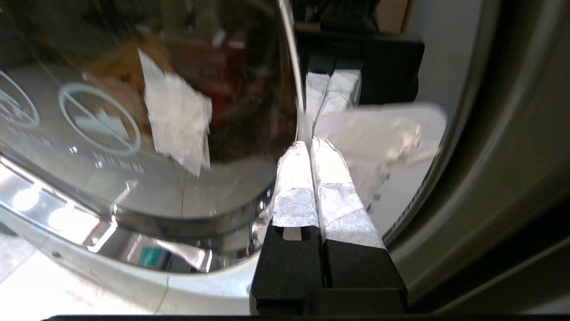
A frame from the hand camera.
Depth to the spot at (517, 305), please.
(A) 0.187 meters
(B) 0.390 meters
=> (A)
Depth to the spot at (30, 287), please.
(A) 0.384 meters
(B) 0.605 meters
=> (B)
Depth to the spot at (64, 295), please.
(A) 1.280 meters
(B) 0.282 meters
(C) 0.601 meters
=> (C)
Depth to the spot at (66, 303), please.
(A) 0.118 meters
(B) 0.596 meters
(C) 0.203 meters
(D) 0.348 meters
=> (B)
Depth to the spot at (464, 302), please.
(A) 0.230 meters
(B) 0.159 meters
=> (A)
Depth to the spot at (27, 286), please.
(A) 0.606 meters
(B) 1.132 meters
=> (A)
